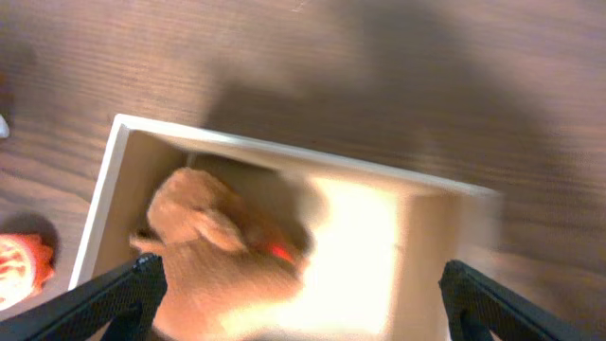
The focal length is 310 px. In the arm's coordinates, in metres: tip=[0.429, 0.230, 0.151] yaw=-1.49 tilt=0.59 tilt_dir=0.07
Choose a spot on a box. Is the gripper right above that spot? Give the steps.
Box: at (394, 221)
Where the gripper would land: (299, 243)
Error right in the image: about 0.076 m
Error up in the image: about 0.018 m
Image right, in the arm's axes = (cos(yaw), sin(yaw)) = (cos(-1.49), sin(-1.49)) = (0.081, -0.997)
Image up, in the arm's axes = (-sin(yaw), cos(yaw)) = (0.997, 0.081)
Move = error right * image right + error up * image up = 0.076 * (0.081, -0.997) + 0.018 * (0.997, 0.081) = (0.024, -0.074) m
Goal = tip + move = (0.429, 0.230) + (0.024, -0.074) = (0.453, 0.156) m
Distance to move = sqrt(0.024^2 + (-0.074)^2) = 0.078 m
Lined up (within 0.02 m)? 0.078 >= 0.02, so no
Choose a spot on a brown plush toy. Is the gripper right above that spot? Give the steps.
Brown plush toy: at (232, 260)
Where the gripper would land: (299, 243)
Error right in the image: about -0.037 m
Error up in the image: about -0.004 m
Image right, in the arm's axes = (cos(yaw), sin(yaw)) = (cos(-1.49), sin(-1.49)) = (0.081, -0.997)
Image up, in the arm's axes = (-sin(yaw), cos(yaw)) = (0.997, 0.081)
Move = error right * image right + error up * image up = -0.037 * (0.081, -0.997) + (-0.004) * (0.997, 0.081) = (-0.007, 0.037) m
Goal = tip + move = (0.429, 0.230) + (-0.007, 0.037) = (0.422, 0.267) m
Distance to move = sqrt((-0.007)^2 + 0.037^2) = 0.038 m
Lined up (within 0.02 m)? 0.038 >= 0.02, so no
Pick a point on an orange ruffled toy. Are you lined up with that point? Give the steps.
Orange ruffled toy: at (26, 255)
Where the gripper would land: (299, 243)
Error right in the image: about -0.195 m
Error up in the image: about -0.007 m
Image right, in the arm's axes = (cos(yaw), sin(yaw)) = (cos(-1.49), sin(-1.49)) = (0.081, -0.997)
Image up, in the arm's axes = (-sin(yaw), cos(yaw)) = (0.997, 0.081)
Move = error right * image right + error up * image up = -0.195 * (0.081, -0.997) + (-0.007) * (0.997, 0.081) = (-0.023, 0.194) m
Goal = tip + move = (0.429, 0.230) + (-0.023, 0.194) = (0.406, 0.424) m
Distance to move = sqrt((-0.023)^2 + 0.194^2) = 0.195 m
Lined up (within 0.02 m)? 0.195 >= 0.02, so no
